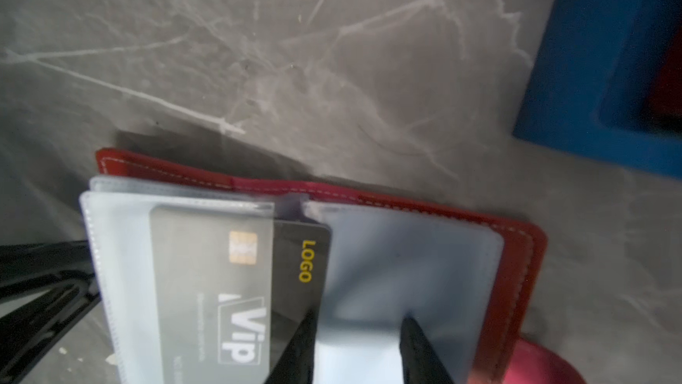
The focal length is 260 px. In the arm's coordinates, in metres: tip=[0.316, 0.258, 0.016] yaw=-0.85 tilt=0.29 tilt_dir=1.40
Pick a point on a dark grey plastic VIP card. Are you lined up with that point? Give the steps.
Dark grey plastic VIP card: pixel (300, 252)
Where the gripper would land: (348, 335)
Offset right in the image ≈ -0.014 m
Offset up in the image ≈ 0.034 m
Image right, in the arm's axes = (cos(yaw), sin(yaw)) = (cos(-0.85), sin(-0.85)) = (0.660, -0.751)
Image up, in the arm's axes = (-sin(yaw), cos(yaw)) = (0.751, 0.660)
Move = offset right * image right + offset up * image up = -0.014 * (0.660, -0.751) + 0.034 * (0.751, 0.660) = (0.016, 0.033) m
Goal = tip + move = (0.316, 0.258) + (0.016, 0.033) = (0.332, 0.291) m
Distance to move = sqrt(0.016^2 + 0.033^2) = 0.037 m
Lined up (within 0.02 m)? 0.037 >= 0.02, so no
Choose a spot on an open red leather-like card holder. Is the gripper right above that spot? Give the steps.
Open red leather-like card holder: pixel (522, 265)
Where the gripper would land: (348, 335)
Offset right in the image ≈ 0.055 m
Offset up in the image ≈ 0.030 m
Image right, in the arm's axes = (cos(yaw), sin(yaw)) = (cos(-0.85), sin(-0.85)) = (0.660, -0.751)
Image up, in the arm's axes = (-sin(yaw), cos(yaw)) = (0.751, 0.660)
Move = offset right * image right + offset up * image up = 0.055 * (0.660, -0.751) + 0.030 * (0.751, 0.660) = (0.059, -0.022) m
Goal = tip + move = (0.316, 0.258) + (0.059, -0.022) = (0.375, 0.236) m
Distance to move = sqrt(0.059^2 + (-0.022)^2) = 0.063 m
Lined up (within 0.02 m)? 0.063 >= 0.02, so no
